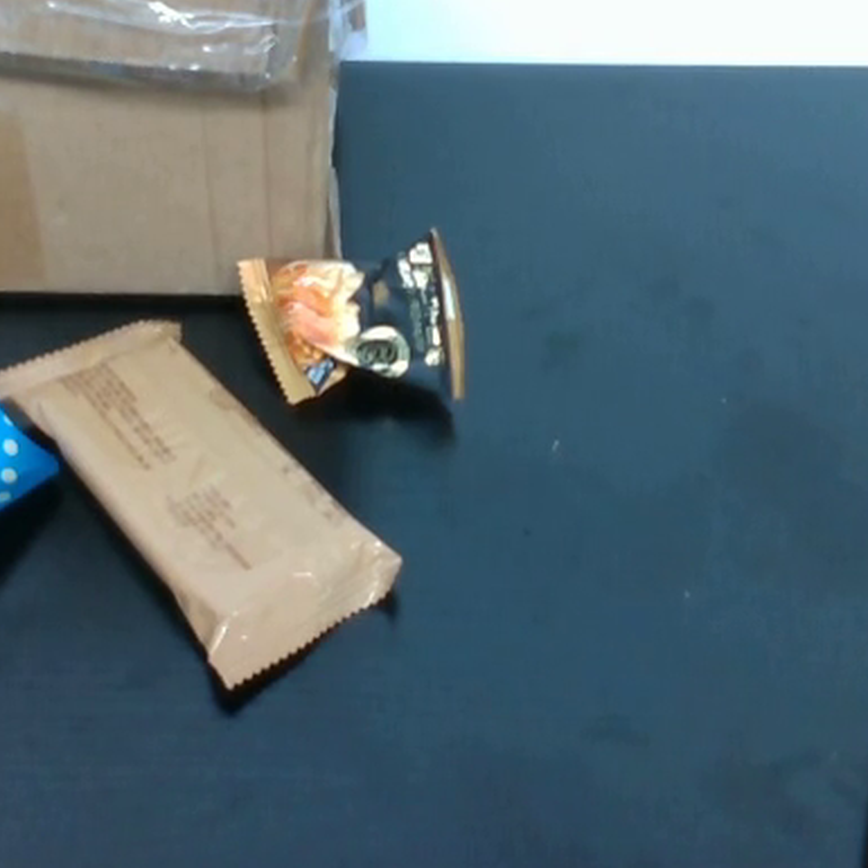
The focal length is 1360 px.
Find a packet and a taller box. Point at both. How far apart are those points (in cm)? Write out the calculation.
Packet: at (260, 553), depth ~ 39.3 cm
Taller box: at (10, 68), depth ~ 42.7 cm
Gap in the image plane ~ 16.9 cm
Depth gap = 42.7 - 39.3 = 3.4 cm
Straight-line distance = sqrt(gap in the image plane**2 + depth gap**2) = sqrt(16.9**2 + 3.4**2) = 17.2 cm
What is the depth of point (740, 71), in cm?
66.1
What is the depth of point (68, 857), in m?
0.34
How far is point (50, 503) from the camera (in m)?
0.42
